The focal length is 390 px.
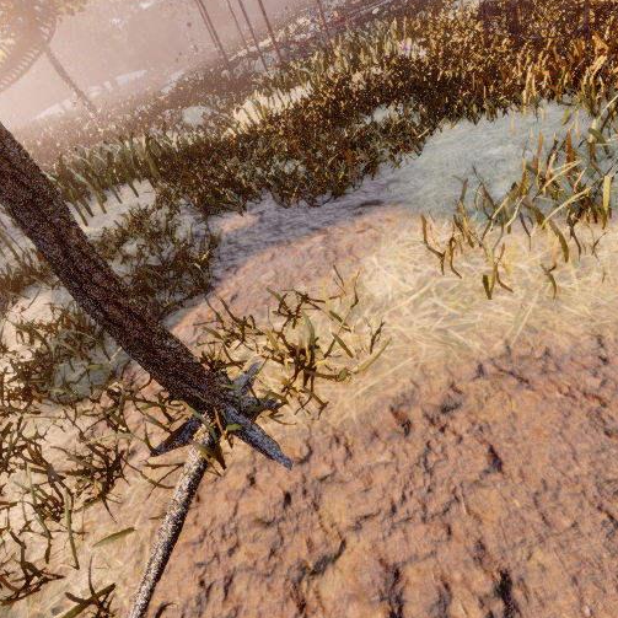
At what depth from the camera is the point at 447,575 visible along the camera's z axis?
162cm

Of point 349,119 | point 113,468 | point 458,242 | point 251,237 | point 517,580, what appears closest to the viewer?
point 517,580

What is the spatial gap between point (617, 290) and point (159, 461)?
303cm

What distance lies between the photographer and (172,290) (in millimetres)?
4150

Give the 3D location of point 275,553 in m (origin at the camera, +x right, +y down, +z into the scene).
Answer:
(-0.17, 1.22, 1.90)

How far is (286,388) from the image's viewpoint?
8.94 feet

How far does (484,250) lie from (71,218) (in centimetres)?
266

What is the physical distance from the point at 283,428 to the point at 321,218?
108 inches

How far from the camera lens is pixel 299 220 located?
4679mm

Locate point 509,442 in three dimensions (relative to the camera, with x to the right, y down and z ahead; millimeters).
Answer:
(969, 656, 1951)

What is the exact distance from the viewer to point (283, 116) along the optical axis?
11.6m

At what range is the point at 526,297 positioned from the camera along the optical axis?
2599 mm

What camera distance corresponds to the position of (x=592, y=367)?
210 centimetres

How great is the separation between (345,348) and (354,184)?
2.74 meters

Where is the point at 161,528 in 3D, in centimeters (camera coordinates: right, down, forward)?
(-82, 122, 209)

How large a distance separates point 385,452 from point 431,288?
1.36 meters

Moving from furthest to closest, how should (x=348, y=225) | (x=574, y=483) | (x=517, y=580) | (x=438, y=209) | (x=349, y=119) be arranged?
1. (x=349, y=119)
2. (x=348, y=225)
3. (x=438, y=209)
4. (x=574, y=483)
5. (x=517, y=580)

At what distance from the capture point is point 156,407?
2990 millimetres

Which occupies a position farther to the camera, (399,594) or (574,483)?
(574,483)

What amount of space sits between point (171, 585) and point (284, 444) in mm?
929

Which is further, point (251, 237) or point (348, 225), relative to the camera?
point (251, 237)

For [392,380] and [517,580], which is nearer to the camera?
[517,580]

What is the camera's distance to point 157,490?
2392mm
